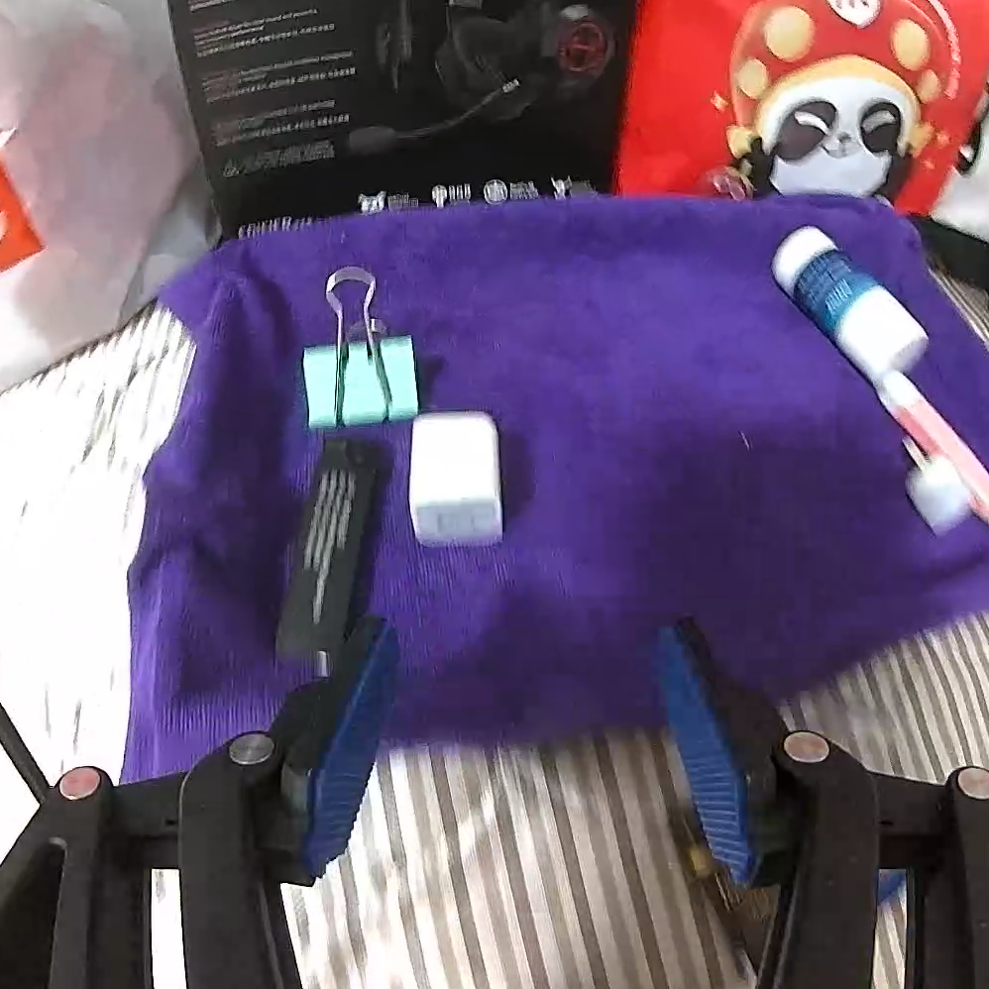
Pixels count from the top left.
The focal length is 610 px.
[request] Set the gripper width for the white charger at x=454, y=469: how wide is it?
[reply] 0.027 m
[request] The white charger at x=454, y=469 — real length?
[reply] 0.042 m
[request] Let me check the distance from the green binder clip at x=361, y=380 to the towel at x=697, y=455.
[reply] 0.126 m
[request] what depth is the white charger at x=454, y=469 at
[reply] 0.181 m
